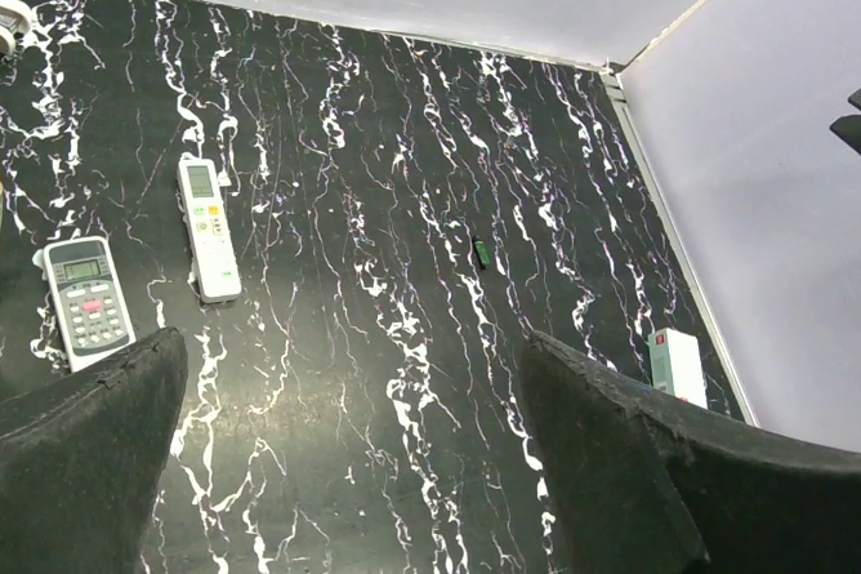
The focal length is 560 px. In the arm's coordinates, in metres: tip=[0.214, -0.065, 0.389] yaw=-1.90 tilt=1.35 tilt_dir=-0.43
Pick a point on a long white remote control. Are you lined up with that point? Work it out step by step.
Long white remote control: at (87, 293)
Where the gripper would land, going straight down: (170, 470)
Error right in the image: about -0.090 m
Error up in the image: about 0.138 m
Image right, in the arm's axes = (cos(yaw), sin(yaw)) = (cos(-1.90), sin(-1.90)) = (-0.323, -0.946)
Image up, in the arm's axes = (-sin(yaw), cos(yaw)) = (0.946, -0.323)
Move = error right * image right + error up * image up = -0.090 * (-0.323, -0.946) + 0.138 * (0.946, -0.323) = (0.160, 0.041) m
Target = tip + move = (0.214, -0.065) + (0.160, 0.041) = (0.374, -0.024) m
Length of the move = sqrt(0.160^2 + 0.041^2) = 0.165 m
Lined up (within 0.02 m)? 0.165 >= 0.02, so no
